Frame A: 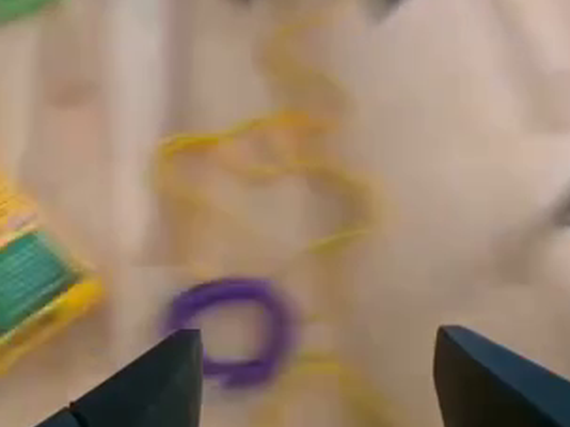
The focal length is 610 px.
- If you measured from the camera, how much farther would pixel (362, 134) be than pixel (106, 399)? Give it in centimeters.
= 25.5
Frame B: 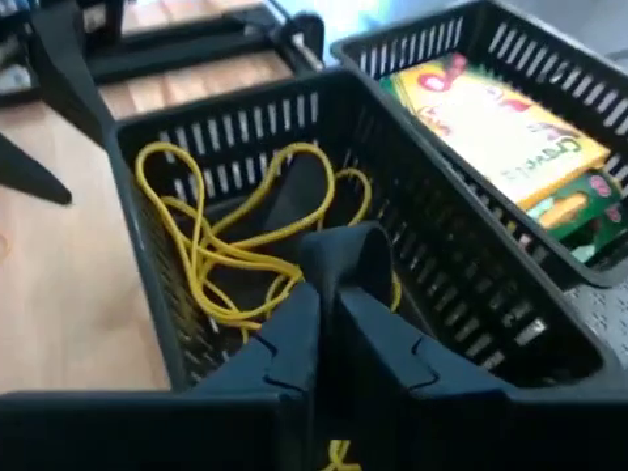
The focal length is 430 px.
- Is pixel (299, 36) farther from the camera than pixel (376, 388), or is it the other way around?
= pixel (299, 36)
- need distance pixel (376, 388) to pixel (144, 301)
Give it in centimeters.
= 28.6
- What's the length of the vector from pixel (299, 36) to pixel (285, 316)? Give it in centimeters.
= 50.9
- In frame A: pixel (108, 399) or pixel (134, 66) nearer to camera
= pixel (108, 399)
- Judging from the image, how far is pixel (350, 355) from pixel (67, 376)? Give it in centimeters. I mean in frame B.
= 27.5
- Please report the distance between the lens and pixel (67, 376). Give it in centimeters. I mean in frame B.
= 28.5
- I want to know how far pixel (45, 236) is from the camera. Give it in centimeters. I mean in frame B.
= 35.0
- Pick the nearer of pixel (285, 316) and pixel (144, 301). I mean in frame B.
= pixel (285, 316)
